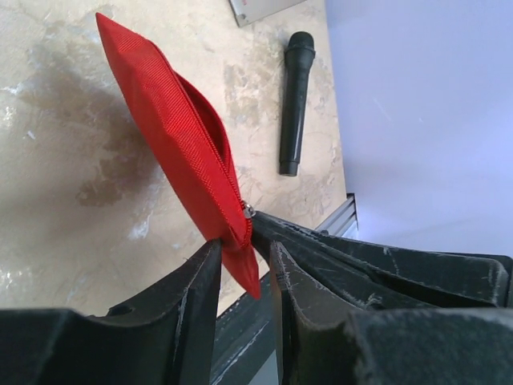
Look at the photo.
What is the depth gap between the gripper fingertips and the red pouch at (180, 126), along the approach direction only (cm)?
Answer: 4.2 centimetres along the approach axis.
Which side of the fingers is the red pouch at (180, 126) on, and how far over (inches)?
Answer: Just about 1.2 inches left.
